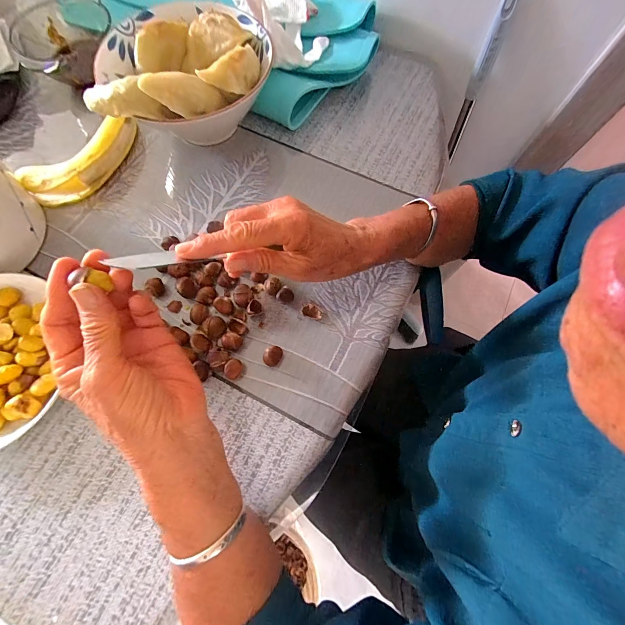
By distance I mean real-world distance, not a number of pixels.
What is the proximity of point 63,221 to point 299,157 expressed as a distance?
1.017ft

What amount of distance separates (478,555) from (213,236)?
30.1 cm

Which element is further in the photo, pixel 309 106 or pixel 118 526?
pixel 309 106

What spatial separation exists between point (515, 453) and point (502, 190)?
0.263 metres

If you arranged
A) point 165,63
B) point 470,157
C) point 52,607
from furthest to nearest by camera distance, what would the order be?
point 470,157, point 165,63, point 52,607

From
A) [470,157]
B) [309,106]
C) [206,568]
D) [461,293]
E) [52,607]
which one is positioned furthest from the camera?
[461,293]

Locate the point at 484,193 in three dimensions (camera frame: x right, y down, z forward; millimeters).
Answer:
(187, -130, 325)

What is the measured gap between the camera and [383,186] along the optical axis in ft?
1.281

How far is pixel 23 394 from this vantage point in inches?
10.74

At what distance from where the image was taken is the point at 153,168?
398 mm

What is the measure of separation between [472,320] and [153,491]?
1.082 metres

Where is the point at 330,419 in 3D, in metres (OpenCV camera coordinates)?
(0.018, 0.109, 0.302)

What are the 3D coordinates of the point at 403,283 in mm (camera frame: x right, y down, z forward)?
(107, -34, 349)

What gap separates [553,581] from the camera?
0.163 meters

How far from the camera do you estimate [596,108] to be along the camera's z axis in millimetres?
409

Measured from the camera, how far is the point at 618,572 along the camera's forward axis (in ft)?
0.474

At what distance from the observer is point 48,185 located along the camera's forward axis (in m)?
0.359

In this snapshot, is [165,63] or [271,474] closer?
[271,474]

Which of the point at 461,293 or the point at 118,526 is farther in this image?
the point at 461,293

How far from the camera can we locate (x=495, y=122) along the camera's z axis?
48.3 cm

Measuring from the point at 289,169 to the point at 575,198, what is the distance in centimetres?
31.4

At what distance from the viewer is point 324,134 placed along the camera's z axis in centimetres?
41.6

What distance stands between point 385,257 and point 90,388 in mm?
252
